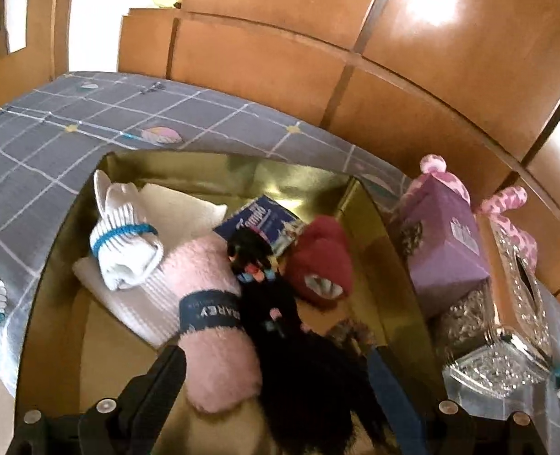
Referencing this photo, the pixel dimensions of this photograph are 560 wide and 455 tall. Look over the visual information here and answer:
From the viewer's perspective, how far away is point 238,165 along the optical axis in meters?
0.287

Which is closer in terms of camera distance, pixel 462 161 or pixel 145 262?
pixel 145 262

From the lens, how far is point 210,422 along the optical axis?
0.150 m

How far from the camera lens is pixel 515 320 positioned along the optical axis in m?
0.155

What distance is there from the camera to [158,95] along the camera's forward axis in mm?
467

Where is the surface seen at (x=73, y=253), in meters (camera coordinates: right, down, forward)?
(-0.166, 0.014, 0.182)

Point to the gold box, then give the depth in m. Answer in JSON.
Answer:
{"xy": [50, 282], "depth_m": 0.144}

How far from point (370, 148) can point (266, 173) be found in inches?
12.45

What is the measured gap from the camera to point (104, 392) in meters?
0.140

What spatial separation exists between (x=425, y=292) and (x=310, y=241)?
115 millimetres

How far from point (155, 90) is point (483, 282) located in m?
0.609

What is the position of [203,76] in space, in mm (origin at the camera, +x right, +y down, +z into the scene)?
(-164, -344, 549)

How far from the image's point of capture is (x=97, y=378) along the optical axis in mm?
145

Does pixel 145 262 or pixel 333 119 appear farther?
pixel 333 119

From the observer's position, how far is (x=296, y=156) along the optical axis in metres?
0.408

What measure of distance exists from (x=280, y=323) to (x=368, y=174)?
1.084 ft

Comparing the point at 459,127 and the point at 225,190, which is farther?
the point at 459,127

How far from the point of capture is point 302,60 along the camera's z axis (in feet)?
1.540
